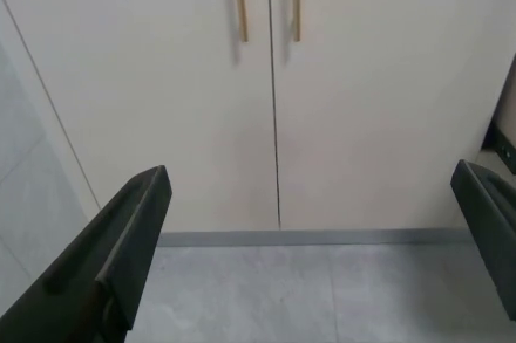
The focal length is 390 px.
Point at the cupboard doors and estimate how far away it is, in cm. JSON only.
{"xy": [380, 95], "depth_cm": 68.1}
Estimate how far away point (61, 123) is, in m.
0.716
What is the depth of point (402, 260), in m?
0.986
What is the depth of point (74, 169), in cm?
78.7
